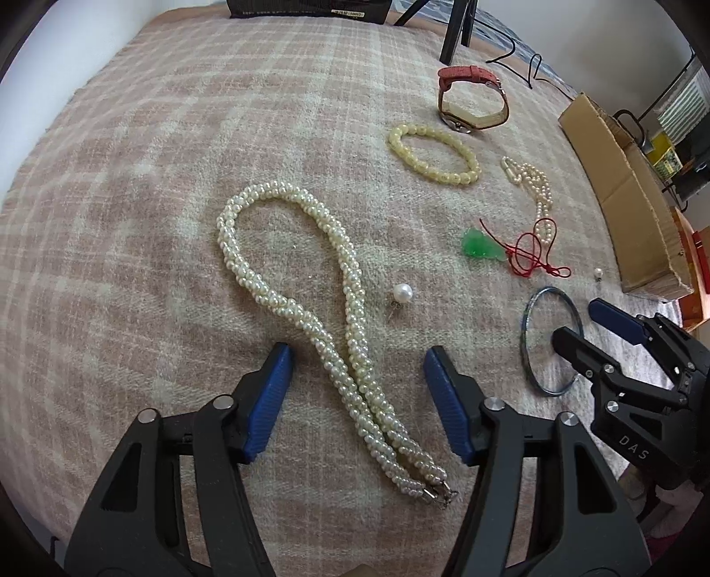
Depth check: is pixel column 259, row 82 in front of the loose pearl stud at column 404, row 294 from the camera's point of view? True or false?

False

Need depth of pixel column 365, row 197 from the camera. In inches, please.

5.4

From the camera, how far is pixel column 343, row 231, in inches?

4.9

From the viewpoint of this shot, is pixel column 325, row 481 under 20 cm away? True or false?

True

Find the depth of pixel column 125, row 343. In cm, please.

9.1

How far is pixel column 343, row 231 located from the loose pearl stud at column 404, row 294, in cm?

4.0

